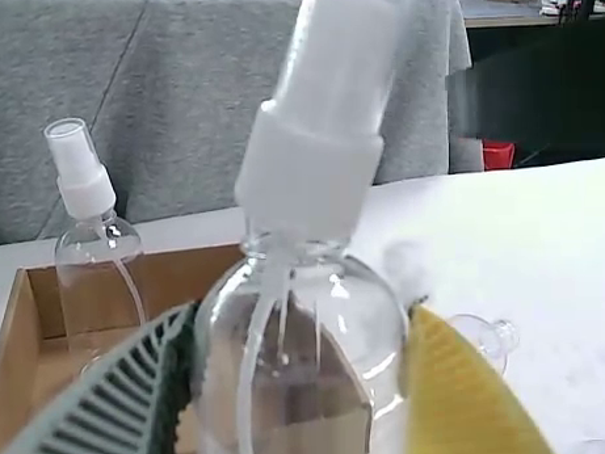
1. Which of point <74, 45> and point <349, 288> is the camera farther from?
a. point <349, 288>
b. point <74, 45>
b
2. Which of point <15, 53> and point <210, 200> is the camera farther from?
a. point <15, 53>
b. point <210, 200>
b
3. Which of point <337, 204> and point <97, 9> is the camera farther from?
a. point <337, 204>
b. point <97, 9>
b
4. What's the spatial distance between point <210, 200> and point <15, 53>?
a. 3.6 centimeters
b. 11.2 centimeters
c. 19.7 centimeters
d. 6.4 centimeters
c
